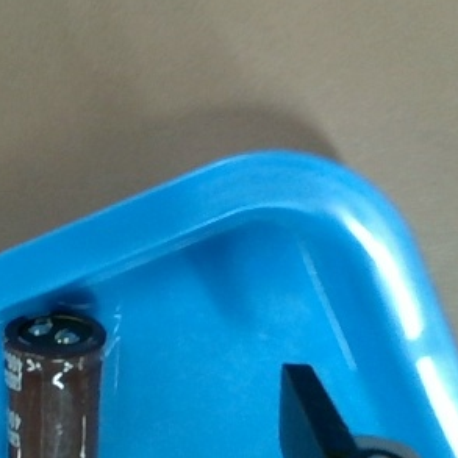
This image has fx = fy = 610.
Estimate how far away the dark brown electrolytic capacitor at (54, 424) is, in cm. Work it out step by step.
Physical size: about 2.5 cm
Edge pixels: (7, 424), (96, 425)
Size in the image = sqrt((96 - 7)^2 + (425 - 424)^2) = 89 px
Distance from the camera = focal length * physical size / size in the image = 610 * 2.5 / 89 = 17.1 cm
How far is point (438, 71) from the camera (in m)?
0.165
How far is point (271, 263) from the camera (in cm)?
17.7
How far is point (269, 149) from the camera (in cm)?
17.4
